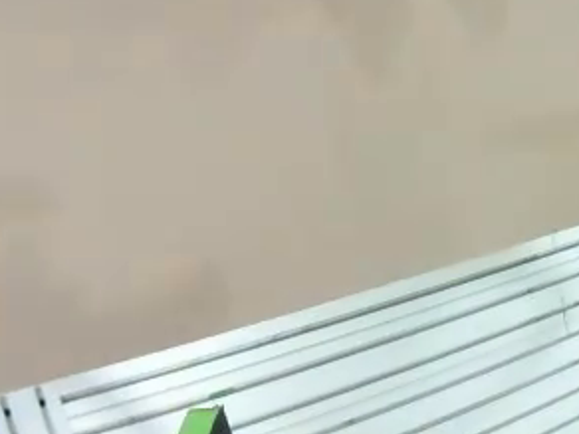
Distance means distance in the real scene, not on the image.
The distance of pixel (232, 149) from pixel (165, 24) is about 84 mm.
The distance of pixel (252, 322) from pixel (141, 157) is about 117 mm.
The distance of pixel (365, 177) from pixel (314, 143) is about 41 mm.
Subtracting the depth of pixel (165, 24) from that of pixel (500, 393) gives 244 mm.
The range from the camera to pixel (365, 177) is 453 mm.
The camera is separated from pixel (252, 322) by 432 mm.
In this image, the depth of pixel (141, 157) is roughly 407 mm.
